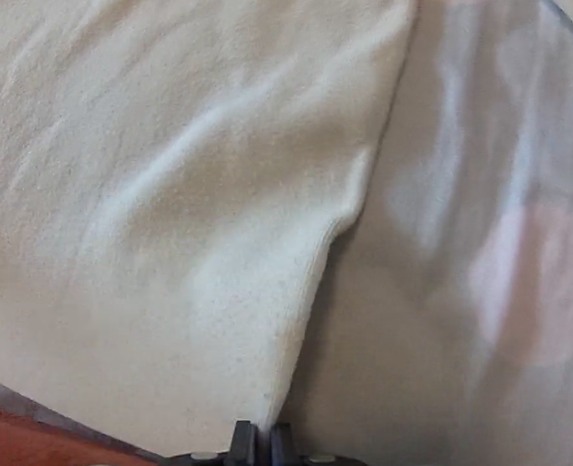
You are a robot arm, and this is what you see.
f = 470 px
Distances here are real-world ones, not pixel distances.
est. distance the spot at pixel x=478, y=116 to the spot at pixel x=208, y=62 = 128 mm
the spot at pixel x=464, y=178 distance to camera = 200 mm
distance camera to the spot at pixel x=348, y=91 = 208 mm
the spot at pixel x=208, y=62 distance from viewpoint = 222 mm
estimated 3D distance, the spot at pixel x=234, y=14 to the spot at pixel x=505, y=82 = 135 mm
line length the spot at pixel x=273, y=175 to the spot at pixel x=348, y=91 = 51 mm
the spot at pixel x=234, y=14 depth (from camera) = 225 mm
